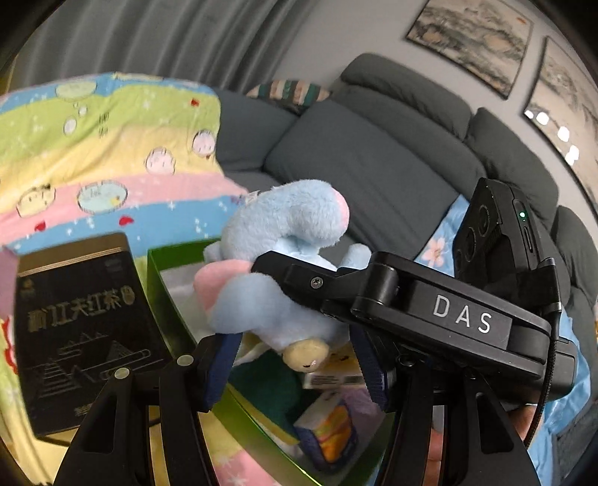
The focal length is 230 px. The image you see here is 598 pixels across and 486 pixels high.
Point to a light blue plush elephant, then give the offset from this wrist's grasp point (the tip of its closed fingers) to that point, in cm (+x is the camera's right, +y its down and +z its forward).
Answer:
(268, 227), offset (-1.4, -4.9, -1.9)

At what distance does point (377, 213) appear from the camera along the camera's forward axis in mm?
590

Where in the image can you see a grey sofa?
(374, 161)

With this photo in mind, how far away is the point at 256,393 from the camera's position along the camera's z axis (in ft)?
0.57

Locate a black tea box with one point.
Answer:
(79, 329)

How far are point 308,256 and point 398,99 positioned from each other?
0.88 metres

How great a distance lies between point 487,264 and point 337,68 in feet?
4.04

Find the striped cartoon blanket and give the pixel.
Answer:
[93, 150]

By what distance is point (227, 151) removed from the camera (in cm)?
60.3

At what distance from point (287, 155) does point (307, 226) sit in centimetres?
63.6

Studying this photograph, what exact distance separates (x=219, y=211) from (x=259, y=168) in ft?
1.27

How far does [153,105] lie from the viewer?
0.34 meters

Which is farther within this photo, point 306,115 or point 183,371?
point 306,115

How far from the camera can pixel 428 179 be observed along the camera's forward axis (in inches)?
23.50

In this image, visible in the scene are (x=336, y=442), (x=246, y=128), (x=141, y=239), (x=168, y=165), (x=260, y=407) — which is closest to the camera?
(x=336, y=442)

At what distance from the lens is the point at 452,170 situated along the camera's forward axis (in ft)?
2.05

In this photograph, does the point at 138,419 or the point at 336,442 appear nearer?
the point at 138,419

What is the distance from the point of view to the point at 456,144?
2.028 ft

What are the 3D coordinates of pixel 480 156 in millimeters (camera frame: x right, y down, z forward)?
(691, -376, 599)

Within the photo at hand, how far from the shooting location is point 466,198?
63.4 cm

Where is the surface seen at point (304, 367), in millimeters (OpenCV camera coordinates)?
(4, 61, 116)
